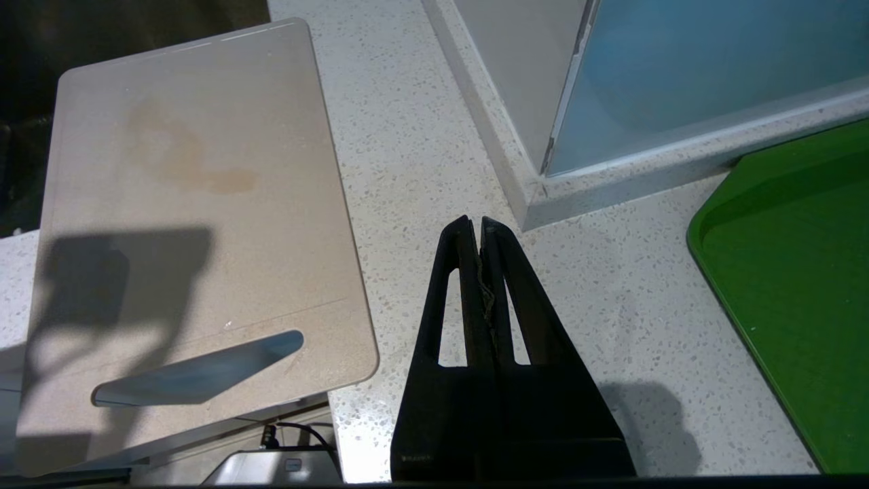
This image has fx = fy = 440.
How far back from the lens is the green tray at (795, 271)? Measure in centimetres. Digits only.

34.2

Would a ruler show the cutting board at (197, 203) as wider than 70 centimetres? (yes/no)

No.

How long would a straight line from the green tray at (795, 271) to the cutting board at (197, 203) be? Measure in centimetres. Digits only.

50.7

